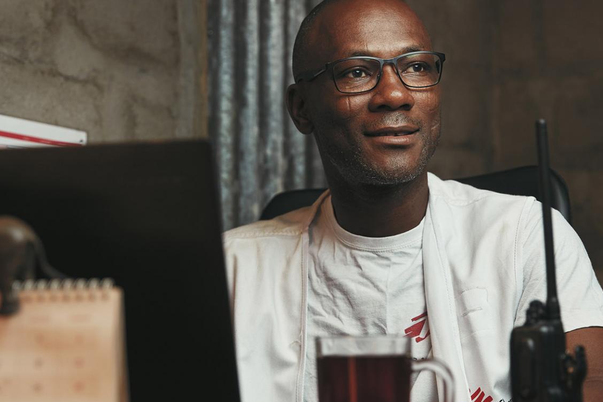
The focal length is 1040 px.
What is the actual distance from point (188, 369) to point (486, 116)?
8.48ft

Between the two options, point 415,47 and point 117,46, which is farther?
point 117,46

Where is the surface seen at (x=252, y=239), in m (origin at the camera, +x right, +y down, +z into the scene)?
(-0.08, 0.06, 1.69)

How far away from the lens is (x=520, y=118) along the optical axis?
3.15m

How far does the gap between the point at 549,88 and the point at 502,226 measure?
163 cm

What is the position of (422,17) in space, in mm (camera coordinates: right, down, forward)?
(341, -517, 2929)

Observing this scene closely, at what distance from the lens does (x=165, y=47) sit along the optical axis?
2.35m

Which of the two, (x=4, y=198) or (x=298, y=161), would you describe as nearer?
(x=4, y=198)

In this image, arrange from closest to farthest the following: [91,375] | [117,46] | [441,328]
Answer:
1. [91,375]
2. [441,328]
3. [117,46]

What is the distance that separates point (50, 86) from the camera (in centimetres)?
205

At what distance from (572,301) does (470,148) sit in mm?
1709

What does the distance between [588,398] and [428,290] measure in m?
0.34

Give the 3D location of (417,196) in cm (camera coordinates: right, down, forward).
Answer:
(18, -1, 165)

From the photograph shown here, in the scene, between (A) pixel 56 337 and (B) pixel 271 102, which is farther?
(B) pixel 271 102

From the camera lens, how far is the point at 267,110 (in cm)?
244

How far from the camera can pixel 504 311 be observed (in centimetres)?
151

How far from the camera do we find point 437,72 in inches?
64.0

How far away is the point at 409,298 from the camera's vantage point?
5.16 feet

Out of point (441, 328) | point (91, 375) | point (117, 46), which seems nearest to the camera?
point (91, 375)

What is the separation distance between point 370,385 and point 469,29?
2.52 meters

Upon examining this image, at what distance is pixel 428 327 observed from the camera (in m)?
1.53

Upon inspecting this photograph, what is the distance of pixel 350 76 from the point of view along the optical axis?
64.4 inches

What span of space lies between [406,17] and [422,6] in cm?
133
